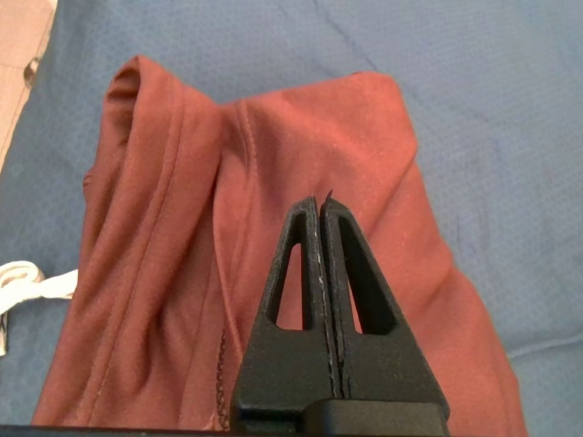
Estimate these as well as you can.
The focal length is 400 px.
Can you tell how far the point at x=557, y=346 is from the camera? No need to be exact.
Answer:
12 inches.
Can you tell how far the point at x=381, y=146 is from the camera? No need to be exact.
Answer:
9 inches.
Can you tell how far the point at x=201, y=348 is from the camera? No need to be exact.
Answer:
7 inches.
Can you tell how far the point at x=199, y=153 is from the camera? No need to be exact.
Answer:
8 inches.
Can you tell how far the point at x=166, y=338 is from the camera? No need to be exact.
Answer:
7 inches.
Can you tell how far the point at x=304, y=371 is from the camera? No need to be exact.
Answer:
3 inches.
